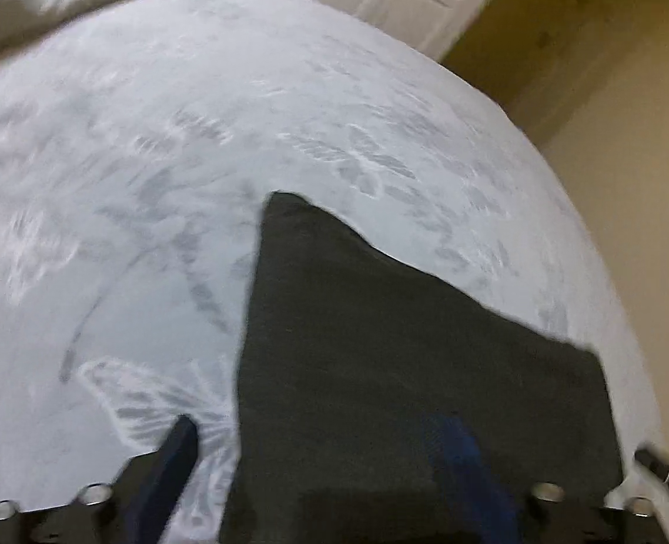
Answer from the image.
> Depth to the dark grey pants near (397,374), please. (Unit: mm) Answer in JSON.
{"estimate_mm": 222}
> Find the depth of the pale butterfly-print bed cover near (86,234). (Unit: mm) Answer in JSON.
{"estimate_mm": 189}
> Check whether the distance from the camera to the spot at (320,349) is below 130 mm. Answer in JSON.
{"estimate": false}
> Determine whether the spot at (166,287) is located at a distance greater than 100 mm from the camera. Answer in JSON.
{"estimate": true}
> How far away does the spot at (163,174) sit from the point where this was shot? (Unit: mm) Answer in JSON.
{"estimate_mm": 249}
